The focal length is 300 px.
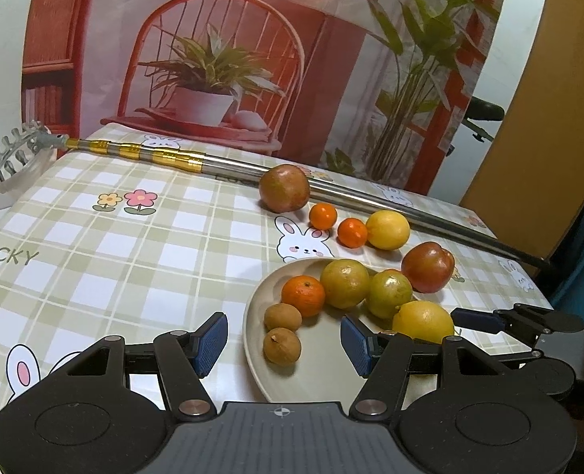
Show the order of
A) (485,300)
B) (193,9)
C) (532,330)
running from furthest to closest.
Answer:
(193,9) → (485,300) → (532,330)

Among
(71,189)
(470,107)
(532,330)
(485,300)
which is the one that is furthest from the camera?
(470,107)

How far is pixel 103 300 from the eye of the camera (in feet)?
0.685

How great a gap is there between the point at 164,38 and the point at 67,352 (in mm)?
652

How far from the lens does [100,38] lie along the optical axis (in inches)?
18.41

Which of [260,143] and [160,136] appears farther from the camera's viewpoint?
[260,143]

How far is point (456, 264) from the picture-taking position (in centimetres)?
43.9

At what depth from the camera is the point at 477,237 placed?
0.514 meters

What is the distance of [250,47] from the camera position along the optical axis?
578 mm

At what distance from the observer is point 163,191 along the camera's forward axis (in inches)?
14.12

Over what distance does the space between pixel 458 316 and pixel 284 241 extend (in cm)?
21.0

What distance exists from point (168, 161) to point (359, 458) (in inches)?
17.26

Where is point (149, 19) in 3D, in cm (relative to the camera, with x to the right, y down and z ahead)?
(-31.0, -49.0, 47.8)

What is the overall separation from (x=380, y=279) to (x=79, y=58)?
773mm

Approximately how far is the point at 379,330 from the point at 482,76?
1379mm

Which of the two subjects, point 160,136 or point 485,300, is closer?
point 485,300

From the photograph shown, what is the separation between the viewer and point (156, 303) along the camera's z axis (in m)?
0.227

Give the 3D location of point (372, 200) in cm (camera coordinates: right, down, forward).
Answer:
(12.8, -5.9, 46.5)

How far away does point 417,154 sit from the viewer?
0.813m

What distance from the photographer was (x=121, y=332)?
19.4cm

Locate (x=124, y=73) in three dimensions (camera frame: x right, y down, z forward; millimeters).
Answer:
(-385, -389, 544)

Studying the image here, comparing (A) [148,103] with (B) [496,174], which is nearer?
(A) [148,103]

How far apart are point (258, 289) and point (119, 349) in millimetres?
164
